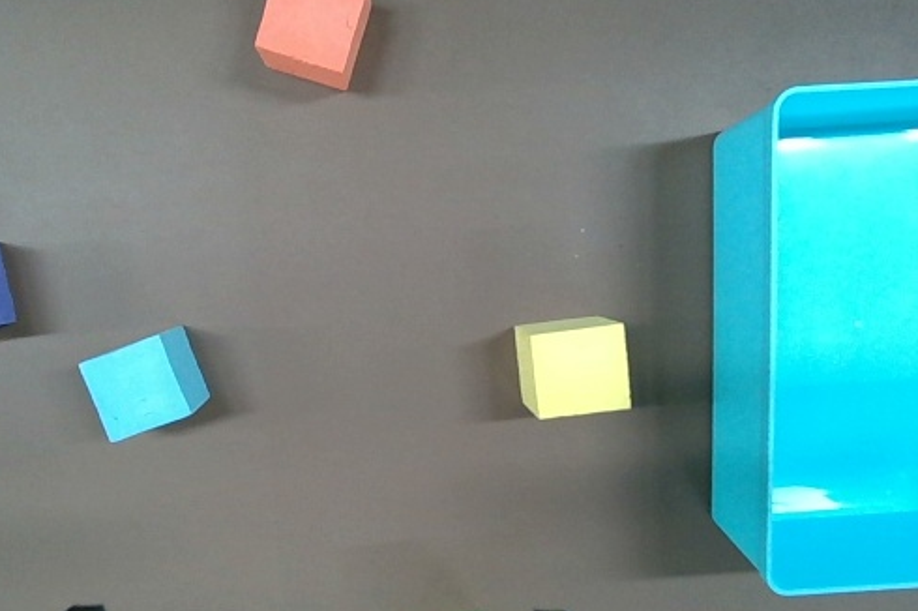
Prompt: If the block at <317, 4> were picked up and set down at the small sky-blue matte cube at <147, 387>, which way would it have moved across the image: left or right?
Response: left

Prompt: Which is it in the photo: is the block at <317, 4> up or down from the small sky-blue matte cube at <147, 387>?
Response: up

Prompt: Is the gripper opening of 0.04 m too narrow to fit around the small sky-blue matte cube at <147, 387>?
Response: yes

